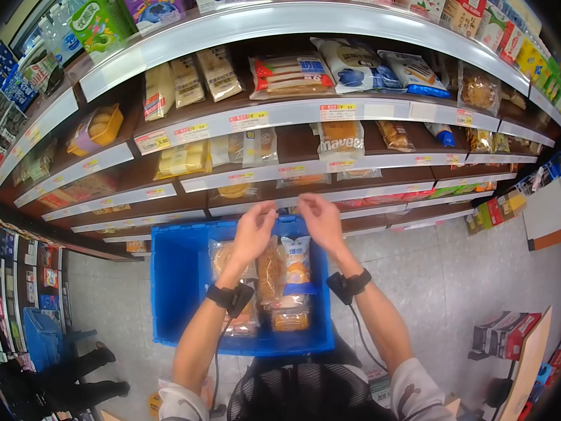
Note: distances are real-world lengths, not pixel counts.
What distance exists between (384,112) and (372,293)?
0.330m

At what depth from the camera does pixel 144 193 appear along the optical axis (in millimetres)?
528

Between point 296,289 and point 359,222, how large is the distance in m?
0.902

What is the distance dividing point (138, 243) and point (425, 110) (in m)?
1.587

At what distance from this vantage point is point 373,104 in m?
0.323

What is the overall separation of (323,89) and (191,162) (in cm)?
34.6

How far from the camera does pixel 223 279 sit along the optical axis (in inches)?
13.76

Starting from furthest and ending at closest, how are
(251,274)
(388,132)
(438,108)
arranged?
(251,274) → (388,132) → (438,108)

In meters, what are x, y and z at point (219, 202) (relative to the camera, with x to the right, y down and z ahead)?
(-0.213, -0.028, 0.731)

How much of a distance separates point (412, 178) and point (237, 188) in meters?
0.687

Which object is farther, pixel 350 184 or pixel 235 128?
pixel 350 184

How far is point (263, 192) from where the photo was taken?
28.36 inches

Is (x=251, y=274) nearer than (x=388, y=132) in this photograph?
No

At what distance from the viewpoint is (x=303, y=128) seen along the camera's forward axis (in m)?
0.533

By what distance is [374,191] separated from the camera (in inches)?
29.37

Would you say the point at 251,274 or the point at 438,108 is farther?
the point at 251,274

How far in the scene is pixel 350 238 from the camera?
1.423 metres

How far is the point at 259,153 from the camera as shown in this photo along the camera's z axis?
480 mm

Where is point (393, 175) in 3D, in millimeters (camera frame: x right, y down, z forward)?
(435, -135, 736)

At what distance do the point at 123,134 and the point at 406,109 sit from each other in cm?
56.7

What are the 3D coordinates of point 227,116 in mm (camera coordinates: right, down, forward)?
(-87, -156, 324)

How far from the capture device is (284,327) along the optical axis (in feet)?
2.225

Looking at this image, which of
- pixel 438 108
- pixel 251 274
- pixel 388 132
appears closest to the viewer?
pixel 438 108
